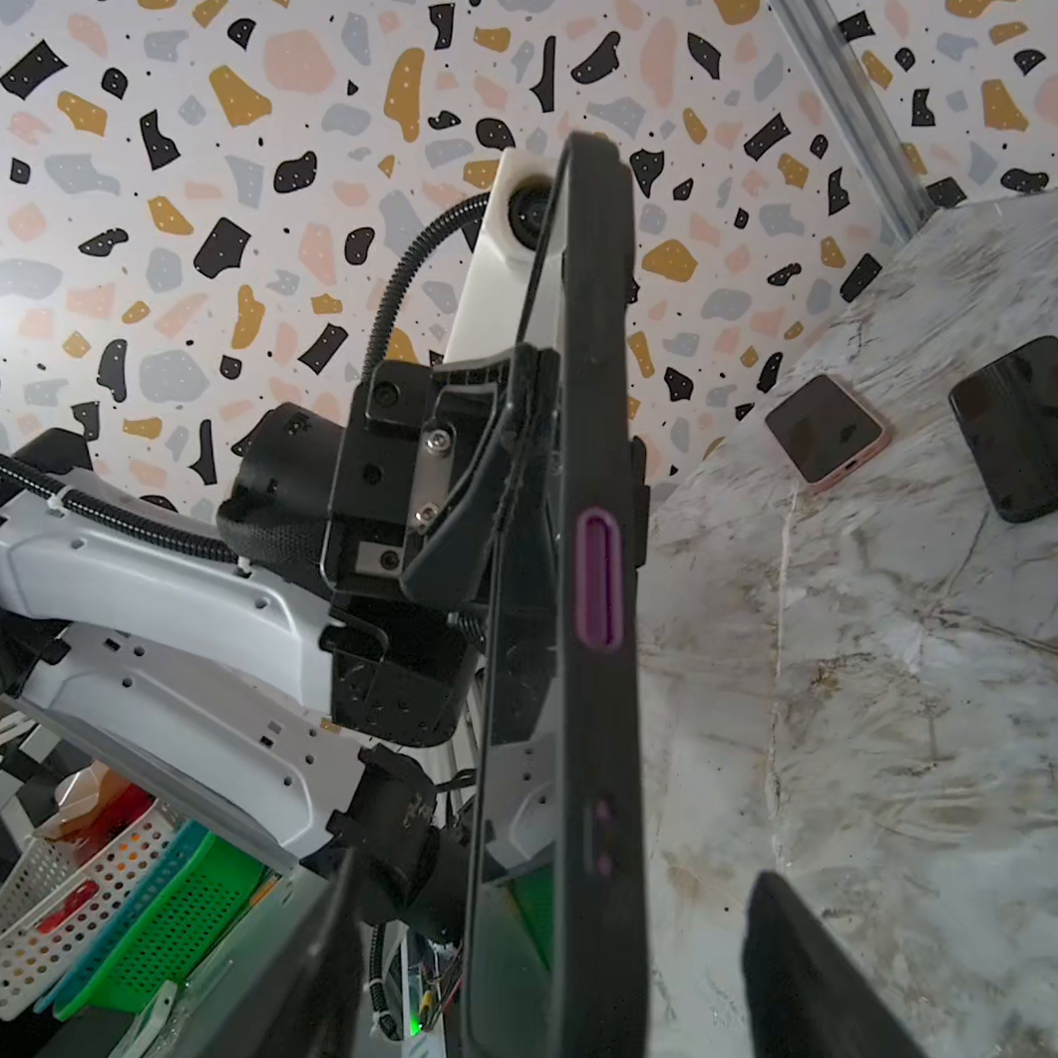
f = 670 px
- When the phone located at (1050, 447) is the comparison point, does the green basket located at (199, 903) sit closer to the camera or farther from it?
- farther
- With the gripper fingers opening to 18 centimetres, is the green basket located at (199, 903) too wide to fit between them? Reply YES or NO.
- NO
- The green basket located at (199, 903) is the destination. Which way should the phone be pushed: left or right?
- left
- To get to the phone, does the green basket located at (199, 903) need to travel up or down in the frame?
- up
